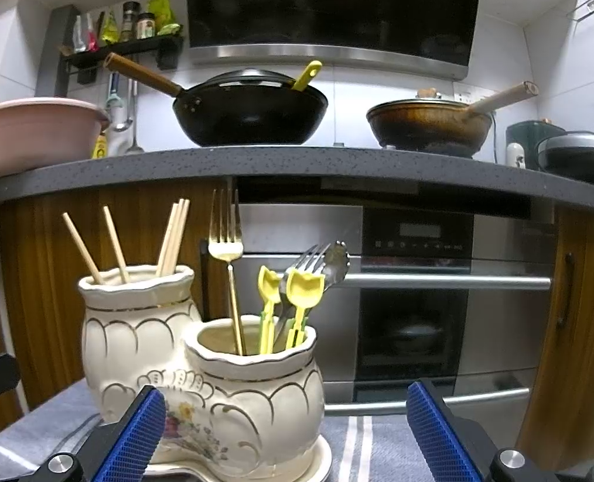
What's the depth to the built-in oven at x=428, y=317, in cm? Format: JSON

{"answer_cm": 55.8}

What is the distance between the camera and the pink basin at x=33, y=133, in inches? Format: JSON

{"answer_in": 18.5}

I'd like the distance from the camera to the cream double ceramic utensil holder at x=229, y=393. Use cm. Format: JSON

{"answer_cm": 18.2}

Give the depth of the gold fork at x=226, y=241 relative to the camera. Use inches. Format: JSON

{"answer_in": 11.3}

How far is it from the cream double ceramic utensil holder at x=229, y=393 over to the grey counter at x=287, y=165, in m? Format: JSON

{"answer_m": 0.378}

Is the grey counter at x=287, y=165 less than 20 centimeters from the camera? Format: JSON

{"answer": false}

